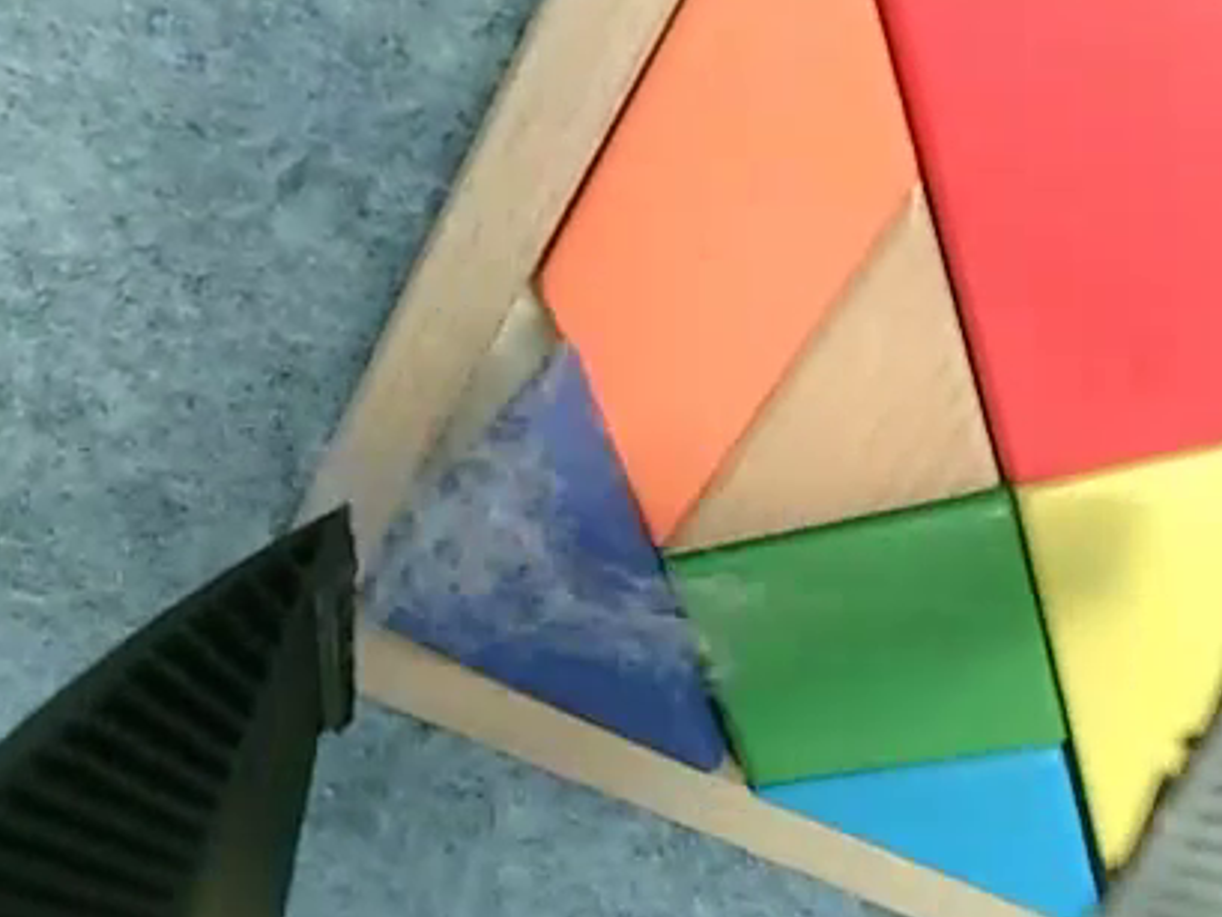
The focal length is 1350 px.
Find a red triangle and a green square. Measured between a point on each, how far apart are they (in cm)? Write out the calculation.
Red triangle: at (1139, 123), depth ≈ 11.5 cm
Green square: at (873, 640), depth ≈ 14.8 cm
Gap in the image plane ≈ 5.2 cm
Depth gap = 14.8 − 11.5 = 3.3 cm
Total distance = √(gap in the image plane² + depth gap²) = √(5.2² + 3.3²) = 6.2 cm
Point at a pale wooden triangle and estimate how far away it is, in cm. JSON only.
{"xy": [873, 428], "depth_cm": 13.3}
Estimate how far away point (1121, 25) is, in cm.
11.1
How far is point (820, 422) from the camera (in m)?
0.134
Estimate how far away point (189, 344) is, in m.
0.151
